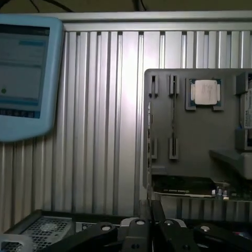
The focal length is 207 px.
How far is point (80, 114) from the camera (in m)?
0.39
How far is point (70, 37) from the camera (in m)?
0.39
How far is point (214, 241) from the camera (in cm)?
9.2
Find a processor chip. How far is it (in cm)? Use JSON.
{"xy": [206, 93], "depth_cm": 35.3}
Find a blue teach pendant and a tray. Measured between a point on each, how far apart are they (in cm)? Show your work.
Blue teach pendant: pixel (8, 78), depth ≈ 36.7 cm
Tray: pixel (196, 152), depth ≈ 36.7 cm
Difference across the image ≈ 36.2 cm
Depth difference = 36.7 − 36.7 = 0.0 cm
Distance = √(difference across the image² + depth difference²) = √(36.2² + 0.0²) = 36.2 cm
